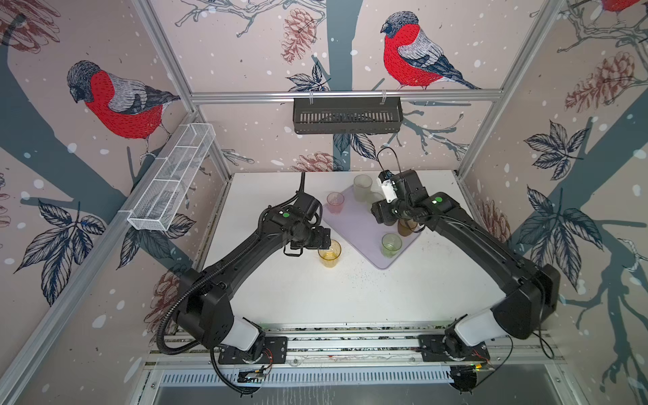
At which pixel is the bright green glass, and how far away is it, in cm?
(391, 244), 95.8 cm
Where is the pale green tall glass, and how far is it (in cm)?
(361, 182), 105.8 cm
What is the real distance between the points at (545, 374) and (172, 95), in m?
1.490
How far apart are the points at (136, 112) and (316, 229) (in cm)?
63.2
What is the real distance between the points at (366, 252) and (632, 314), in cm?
67.1
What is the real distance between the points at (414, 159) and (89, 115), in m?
1.171
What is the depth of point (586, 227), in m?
0.634
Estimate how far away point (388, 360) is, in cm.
73.2
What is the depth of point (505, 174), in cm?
93.4
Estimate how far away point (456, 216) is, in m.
0.525
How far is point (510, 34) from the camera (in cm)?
80.9
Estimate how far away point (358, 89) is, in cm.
95.6
